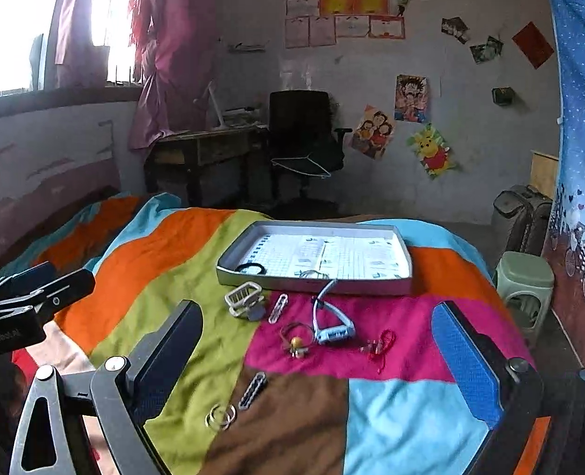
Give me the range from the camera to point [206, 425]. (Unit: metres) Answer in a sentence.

Relative to the camera, point [206, 425] sits at a depth of 0.269m.

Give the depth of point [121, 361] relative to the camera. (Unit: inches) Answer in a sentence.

Measured from the camera, point [121, 361] is 2.8in away.

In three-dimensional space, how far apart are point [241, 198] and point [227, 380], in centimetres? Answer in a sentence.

As the crow flies, point [241, 198] to point [227, 380] is 224.2cm.

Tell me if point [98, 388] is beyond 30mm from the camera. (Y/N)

Y.

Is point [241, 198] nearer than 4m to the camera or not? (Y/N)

Y.

